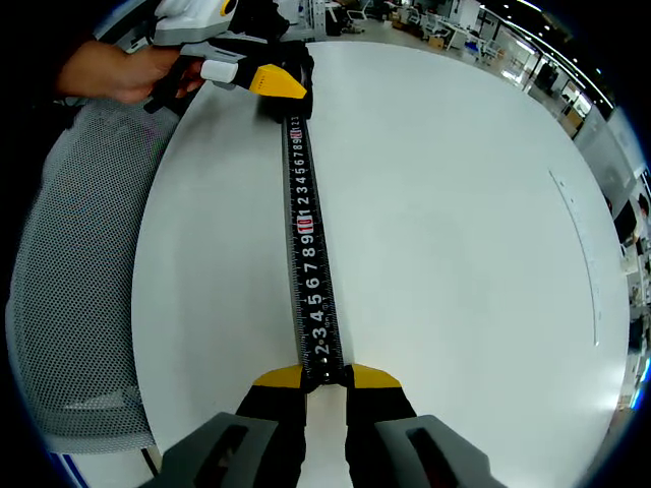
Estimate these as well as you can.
(1) Find the true width of the tape measure. [centimetres] Round it. Write numbers in words.
Solution: Two centimetres
(2) Tell me the distance from the viewpoint to the tape measure. [centimetres] Round it. Write numbers in words.
Solution: Twelve centimetres
